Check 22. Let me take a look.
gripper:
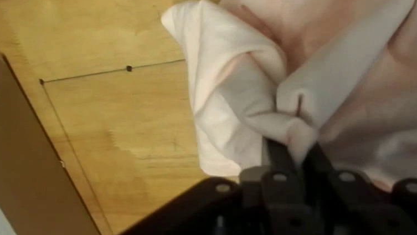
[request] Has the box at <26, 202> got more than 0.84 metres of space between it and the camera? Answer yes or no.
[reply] no
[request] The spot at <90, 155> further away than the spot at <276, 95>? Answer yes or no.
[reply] yes
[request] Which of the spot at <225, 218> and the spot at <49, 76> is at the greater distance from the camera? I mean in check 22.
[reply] the spot at <49, 76>
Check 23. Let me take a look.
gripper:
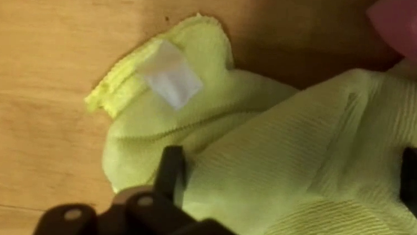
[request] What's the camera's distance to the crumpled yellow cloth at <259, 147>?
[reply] 0.159 metres
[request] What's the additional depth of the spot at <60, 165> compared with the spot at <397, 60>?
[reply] 0.046 metres
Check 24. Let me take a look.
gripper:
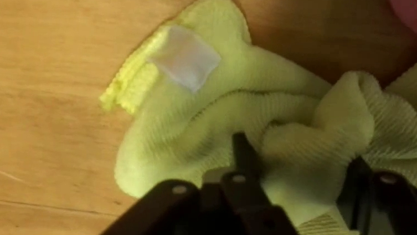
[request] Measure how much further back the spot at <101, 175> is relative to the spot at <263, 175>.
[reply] 0.065 metres
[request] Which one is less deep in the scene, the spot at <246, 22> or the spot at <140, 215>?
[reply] the spot at <140, 215>
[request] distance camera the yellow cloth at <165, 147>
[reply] 0.168 metres
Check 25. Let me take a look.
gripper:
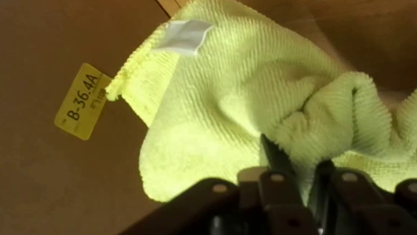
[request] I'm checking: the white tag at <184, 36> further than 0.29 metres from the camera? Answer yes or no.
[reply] no
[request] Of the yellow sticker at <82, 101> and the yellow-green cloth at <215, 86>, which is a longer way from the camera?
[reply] the yellow sticker
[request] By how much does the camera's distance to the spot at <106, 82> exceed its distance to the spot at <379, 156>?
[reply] 0.111 metres
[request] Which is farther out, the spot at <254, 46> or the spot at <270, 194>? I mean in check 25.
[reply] the spot at <254, 46>
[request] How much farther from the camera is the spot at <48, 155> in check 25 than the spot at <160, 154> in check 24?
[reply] 0.068 metres
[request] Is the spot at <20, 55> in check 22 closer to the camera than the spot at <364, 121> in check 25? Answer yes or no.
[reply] no
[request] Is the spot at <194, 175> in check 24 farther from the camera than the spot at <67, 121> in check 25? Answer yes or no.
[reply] no
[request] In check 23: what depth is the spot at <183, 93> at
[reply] 0.175 metres
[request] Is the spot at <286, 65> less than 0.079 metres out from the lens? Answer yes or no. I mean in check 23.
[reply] no
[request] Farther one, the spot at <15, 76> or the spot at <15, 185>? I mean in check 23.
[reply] the spot at <15, 185>
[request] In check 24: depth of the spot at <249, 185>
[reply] 0.124 metres
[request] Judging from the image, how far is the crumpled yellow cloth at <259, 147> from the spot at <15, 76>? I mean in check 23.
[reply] 0.120 metres
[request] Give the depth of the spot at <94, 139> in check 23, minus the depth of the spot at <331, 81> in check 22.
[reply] 0.041 metres
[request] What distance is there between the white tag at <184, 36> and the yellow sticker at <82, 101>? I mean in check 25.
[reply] 0.108 metres
